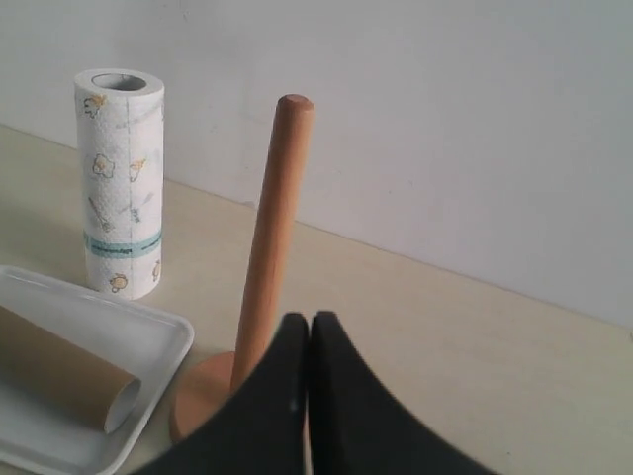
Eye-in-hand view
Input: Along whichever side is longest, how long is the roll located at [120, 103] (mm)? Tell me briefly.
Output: I'd say 251 millimetres.
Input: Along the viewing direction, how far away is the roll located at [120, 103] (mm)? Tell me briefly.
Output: About 452 millimetres from the camera.
